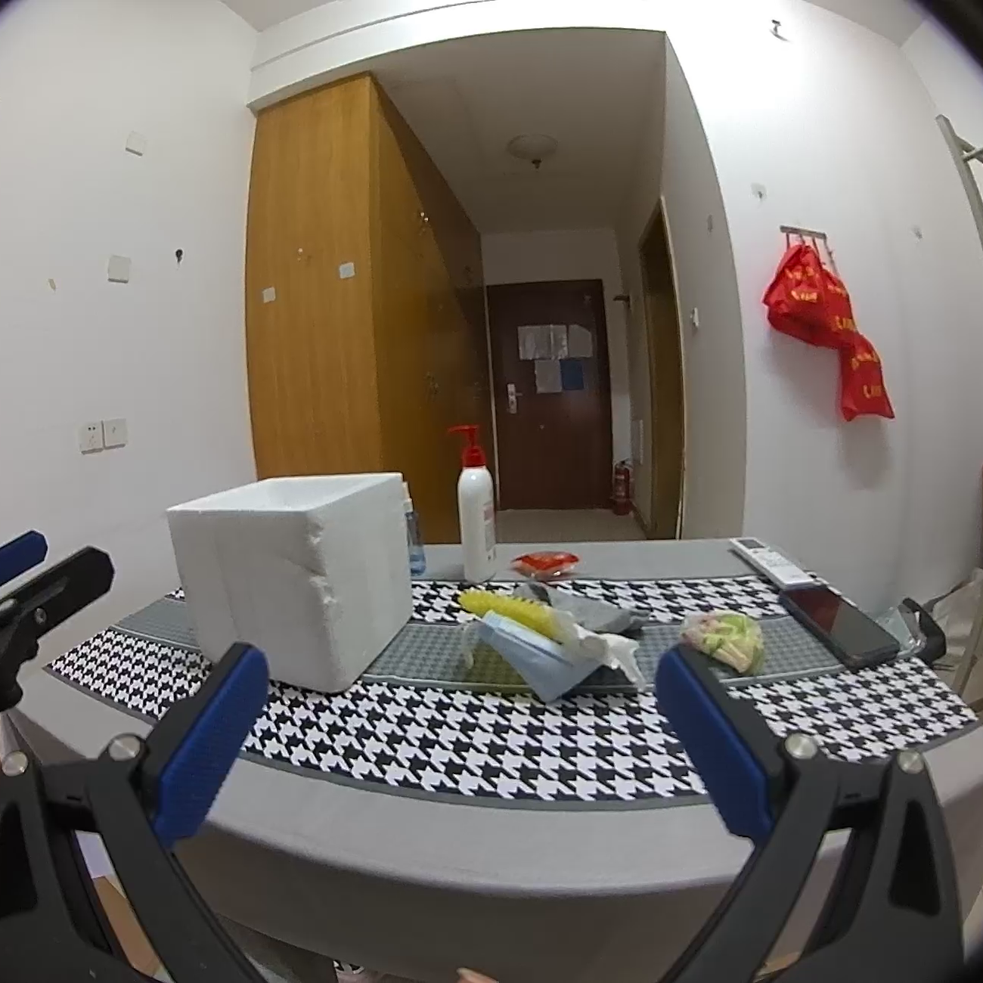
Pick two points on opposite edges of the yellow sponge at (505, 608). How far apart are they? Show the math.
Physical size ≈ 8.2 cm
Edge pixels: (459, 594), (556, 624)
Apparent size = √((556 - 459)² + (624 - 594)²) = 102 px
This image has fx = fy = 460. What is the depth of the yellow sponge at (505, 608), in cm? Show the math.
Depth = focal length × physical size / apparent size = 460 × 8.2 / 102 = 37.0 cm
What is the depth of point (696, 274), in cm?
157.1
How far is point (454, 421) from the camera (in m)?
2.754
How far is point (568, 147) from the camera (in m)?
2.093
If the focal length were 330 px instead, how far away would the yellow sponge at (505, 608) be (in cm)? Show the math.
Depth = focal length × physical size / apparent size = 330 × 8.2 / 102 = 26.5 cm
